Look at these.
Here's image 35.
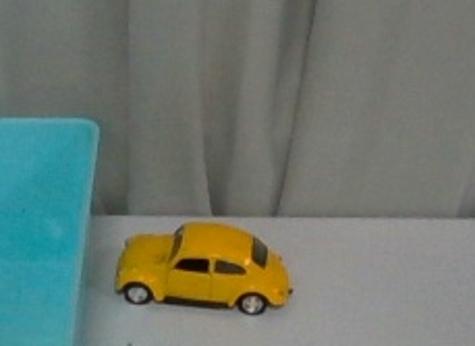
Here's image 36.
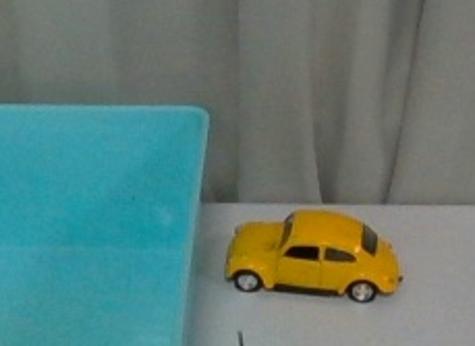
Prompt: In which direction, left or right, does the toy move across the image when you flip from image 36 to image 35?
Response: left

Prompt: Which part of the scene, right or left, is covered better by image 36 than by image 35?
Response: left

